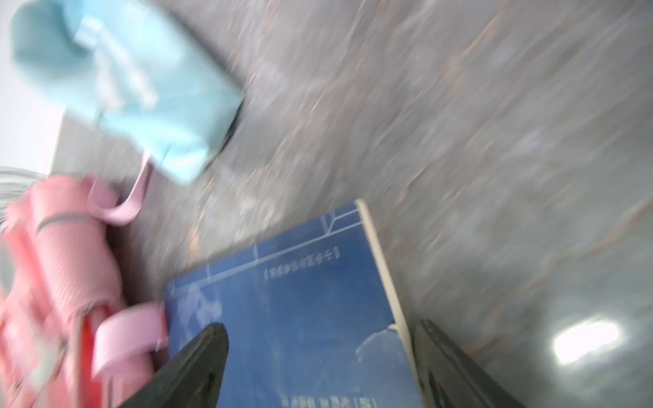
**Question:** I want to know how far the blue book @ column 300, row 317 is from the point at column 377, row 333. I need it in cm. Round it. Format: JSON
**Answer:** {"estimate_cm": 4}

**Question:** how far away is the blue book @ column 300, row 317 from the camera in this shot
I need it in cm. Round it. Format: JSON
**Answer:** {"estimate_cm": 12}

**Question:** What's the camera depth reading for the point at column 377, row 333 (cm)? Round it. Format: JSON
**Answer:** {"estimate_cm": 10}

